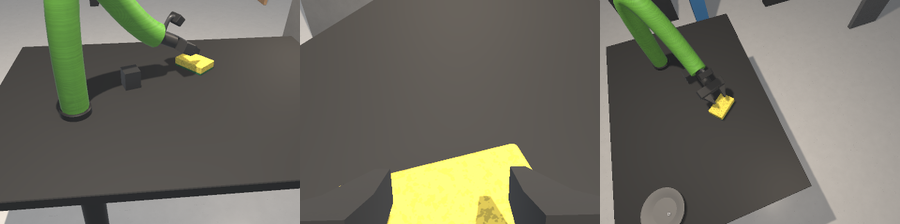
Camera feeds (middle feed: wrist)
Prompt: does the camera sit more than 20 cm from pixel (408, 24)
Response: yep

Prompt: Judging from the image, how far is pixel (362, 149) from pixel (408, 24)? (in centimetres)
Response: 20.2

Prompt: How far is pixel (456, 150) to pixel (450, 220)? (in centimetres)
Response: 7.6

